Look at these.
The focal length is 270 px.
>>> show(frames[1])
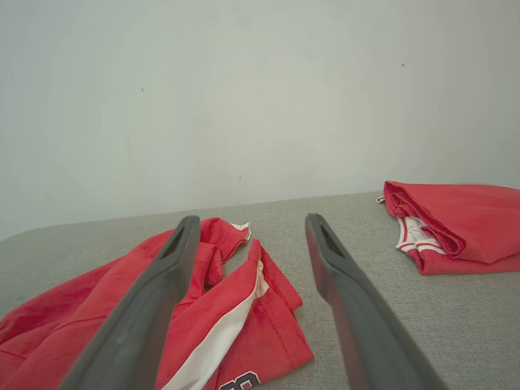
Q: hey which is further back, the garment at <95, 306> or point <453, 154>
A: point <453, 154>
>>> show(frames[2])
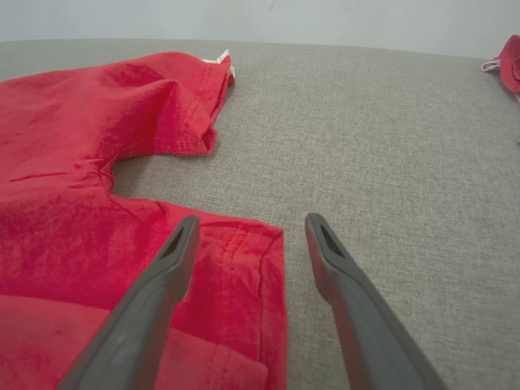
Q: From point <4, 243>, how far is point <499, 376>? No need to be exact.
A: 216 mm
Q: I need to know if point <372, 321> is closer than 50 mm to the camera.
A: no
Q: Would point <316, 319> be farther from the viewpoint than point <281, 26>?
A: no
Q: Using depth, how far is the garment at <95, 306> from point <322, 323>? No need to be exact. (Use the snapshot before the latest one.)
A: 204 mm
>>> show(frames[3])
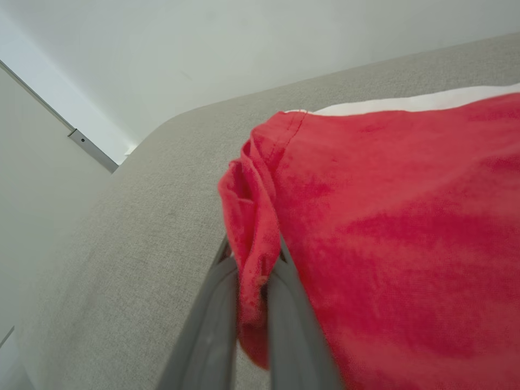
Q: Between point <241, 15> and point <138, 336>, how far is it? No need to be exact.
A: 555 mm
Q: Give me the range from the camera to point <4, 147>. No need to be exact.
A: 832 mm
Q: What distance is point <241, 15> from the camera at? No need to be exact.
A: 519 mm
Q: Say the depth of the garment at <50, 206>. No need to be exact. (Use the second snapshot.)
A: 120 mm
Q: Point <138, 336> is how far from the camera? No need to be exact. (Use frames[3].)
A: 209 mm
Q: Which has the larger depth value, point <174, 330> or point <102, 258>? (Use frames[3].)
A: point <102, 258>
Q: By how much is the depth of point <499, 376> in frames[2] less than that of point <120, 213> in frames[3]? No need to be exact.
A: 304 mm
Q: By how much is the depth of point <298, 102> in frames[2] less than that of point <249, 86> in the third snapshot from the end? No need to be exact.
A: 389 mm
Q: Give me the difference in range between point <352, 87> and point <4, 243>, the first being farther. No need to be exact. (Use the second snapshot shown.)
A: 123 mm
